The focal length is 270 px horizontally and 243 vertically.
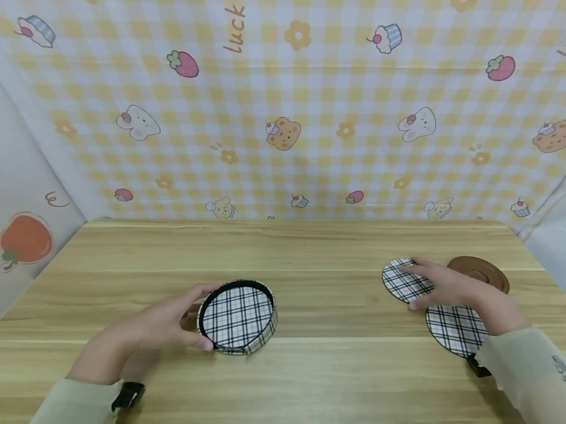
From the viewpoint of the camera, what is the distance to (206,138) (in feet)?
1.725

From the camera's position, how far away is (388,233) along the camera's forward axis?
0.607 meters

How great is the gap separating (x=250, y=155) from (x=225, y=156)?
52mm

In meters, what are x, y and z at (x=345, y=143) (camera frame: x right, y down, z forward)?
(0.120, -0.147, 0.523)

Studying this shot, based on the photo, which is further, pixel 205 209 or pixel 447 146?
pixel 205 209

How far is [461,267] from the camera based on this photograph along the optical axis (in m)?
0.523

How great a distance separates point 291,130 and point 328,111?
74 mm

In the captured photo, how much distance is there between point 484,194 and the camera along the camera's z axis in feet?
1.904

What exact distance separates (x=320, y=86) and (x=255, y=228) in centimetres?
35.2

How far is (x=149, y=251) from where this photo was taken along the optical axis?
587 mm

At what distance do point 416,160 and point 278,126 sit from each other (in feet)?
0.953

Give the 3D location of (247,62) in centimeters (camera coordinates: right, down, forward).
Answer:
(-5.4, -25.3, 42.2)

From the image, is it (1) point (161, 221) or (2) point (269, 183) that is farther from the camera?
(1) point (161, 221)

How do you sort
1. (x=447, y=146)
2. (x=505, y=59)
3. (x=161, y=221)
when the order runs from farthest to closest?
(x=161, y=221) > (x=447, y=146) > (x=505, y=59)

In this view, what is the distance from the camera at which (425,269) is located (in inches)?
18.29

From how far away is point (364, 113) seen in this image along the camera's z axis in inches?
19.03

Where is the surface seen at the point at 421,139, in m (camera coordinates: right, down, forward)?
(0.269, -0.156, 0.514)

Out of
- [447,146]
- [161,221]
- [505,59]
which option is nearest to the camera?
[505,59]

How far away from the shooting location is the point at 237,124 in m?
0.497

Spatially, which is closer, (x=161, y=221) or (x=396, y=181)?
(x=396, y=181)

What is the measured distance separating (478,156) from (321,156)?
1.043ft

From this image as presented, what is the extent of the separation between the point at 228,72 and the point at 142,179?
31.3 centimetres

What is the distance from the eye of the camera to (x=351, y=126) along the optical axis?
1.641 feet
